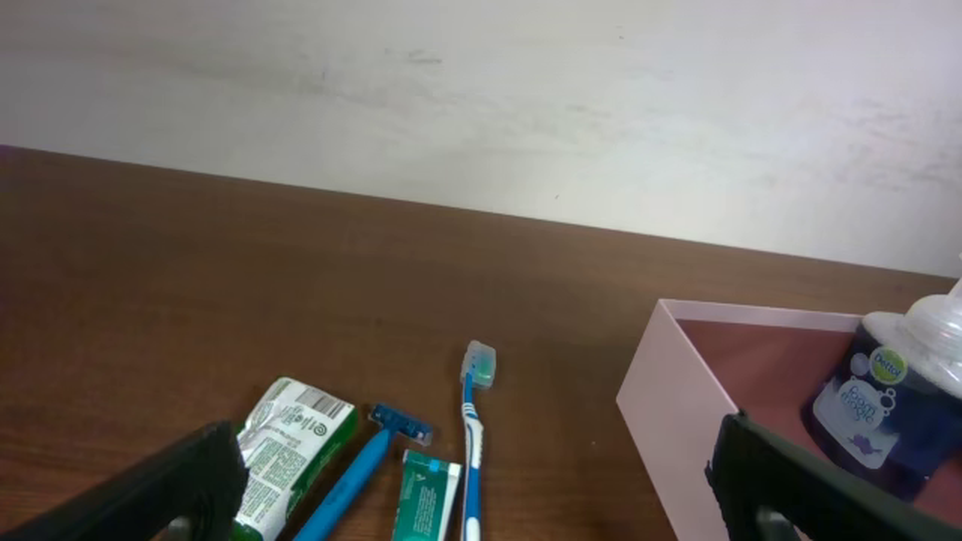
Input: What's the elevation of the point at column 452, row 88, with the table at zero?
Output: Approx. 14.4 cm
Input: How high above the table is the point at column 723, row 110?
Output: Approx. 17.1 cm
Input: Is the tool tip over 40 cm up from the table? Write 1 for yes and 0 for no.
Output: 0
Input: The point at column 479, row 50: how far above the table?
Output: Approx. 18.8 cm
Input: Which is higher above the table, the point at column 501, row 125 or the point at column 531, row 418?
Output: The point at column 501, row 125
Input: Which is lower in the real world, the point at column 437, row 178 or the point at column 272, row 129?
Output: The point at column 437, row 178
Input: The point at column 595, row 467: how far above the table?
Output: Approx. 0.0 cm
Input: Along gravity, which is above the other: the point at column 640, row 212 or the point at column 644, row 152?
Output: The point at column 644, row 152
